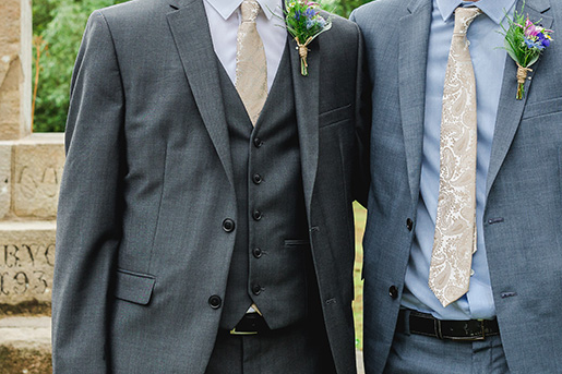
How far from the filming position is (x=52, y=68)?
792 inches

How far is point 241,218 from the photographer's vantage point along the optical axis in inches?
90.9

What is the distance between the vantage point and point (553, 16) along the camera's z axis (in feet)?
7.89

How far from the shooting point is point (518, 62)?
232 centimetres

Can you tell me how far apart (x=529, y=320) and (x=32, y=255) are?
300 centimetres

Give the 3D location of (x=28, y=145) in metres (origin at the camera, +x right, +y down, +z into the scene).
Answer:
(-1.32, -0.22, 4.78)

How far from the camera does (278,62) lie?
95.8 inches

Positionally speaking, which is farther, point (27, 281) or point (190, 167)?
point (27, 281)

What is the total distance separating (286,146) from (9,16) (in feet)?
10.0

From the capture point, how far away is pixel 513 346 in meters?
2.26

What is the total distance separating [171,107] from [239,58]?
0.23 metres

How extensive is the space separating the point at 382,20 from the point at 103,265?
1.08 metres

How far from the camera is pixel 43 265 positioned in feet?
15.1

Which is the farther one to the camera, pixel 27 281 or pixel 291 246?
pixel 27 281

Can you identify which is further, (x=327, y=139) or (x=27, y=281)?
(x=27, y=281)

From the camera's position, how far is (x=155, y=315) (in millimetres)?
2318

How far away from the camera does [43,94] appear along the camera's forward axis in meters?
21.6

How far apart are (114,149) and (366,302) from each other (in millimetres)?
830

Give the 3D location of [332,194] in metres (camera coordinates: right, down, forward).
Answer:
(0.14, 0.02, 2.42)

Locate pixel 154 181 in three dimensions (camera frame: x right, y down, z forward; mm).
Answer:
(-326, -16, 2336)

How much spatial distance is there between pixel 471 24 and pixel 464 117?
0.97 feet
